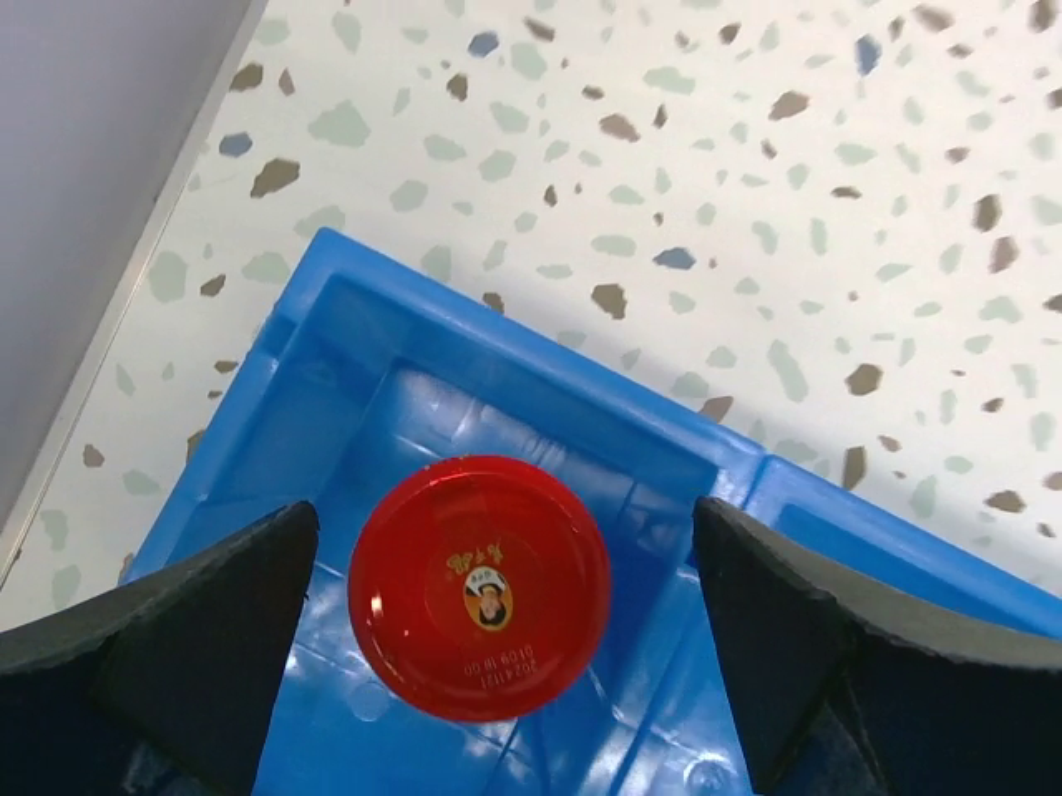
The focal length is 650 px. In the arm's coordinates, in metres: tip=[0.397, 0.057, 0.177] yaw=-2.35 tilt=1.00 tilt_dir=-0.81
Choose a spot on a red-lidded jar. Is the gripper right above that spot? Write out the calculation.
Red-lidded jar: at (480, 589)
Spot straight below the gripper: (504, 510)
Error right in the image: about -0.006 m
Error up in the image: about -0.020 m
Image right, in the arm's axes = (cos(yaw), sin(yaw)) = (cos(-2.35), sin(-2.35)) = (-0.703, -0.711)
Image up, in the arm's axes = (-sin(yaw), cos(yaw)) = (0.711, -0.703)
Move = error right * image right + error up * image up = -0.006 * (-0.703, -0.711) + (-0.020) * (0.711, -0.703) = (-0.010, 0.018) m
Goal = tip + move = (0.397, 0.057) + (-0.010, 0.018) = (0.387, 0.075) m
Length of the move = sqrt((-0.010)^2 + 0.018^2) = 0.021 m
Lined up (within 0.02 m)? 0.021 >= 0.02, so no
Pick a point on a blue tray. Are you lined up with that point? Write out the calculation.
Blue tray: at (531, 352)
Spot straight below the gripper: (504, 510)
Error right in the image: about 0.007 m
Error up in the image: about 0.047 m
Image right, in the arm's axes = (cos(yaw), sin(yaw)) = (cos(-2.35), sin(-2.35)) = (-0.703, -0.711)
Image up, in the arm's axes = (-sin(yaw), cos(yaw)) = (0.711, -0.703)
Move = error right * image right + error up * image up = 0.007 * (-0.703, -0.711) + 0.047 * (0.711, -0.703) = (0.028, -0.038) m
Goal = tip + move = (0.397, 0.057) + (0.028, -0.038) = (0.425, 0.019) m
Length of the move = sqrt(0.028^2 + (-0.038)^2) = 0.047 m
Lined up (within 0.02 m)? 0.047 >= 0.02, so no
